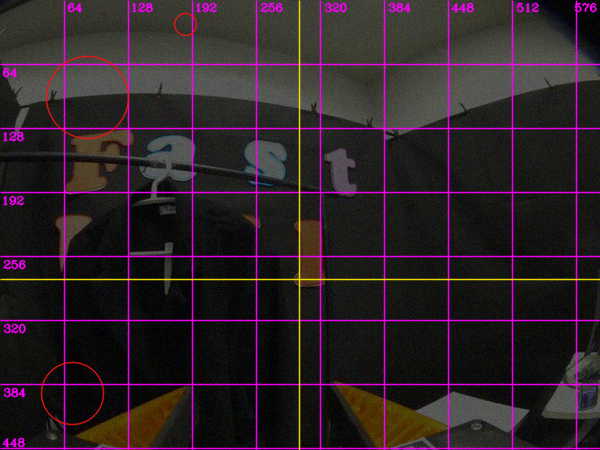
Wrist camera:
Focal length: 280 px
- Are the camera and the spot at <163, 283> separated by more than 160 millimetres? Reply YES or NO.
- YES
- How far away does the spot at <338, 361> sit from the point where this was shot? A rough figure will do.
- 1145 millimetres
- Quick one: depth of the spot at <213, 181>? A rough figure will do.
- 1113 millimetres
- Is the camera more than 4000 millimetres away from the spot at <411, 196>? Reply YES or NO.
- NO
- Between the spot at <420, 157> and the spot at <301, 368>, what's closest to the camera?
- the spot at <301, 368>
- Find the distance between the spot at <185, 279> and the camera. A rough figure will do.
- 364 millimetres
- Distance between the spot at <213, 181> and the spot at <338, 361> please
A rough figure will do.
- 1098 millimetres
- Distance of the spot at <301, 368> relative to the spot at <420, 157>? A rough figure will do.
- 1431 millimetres
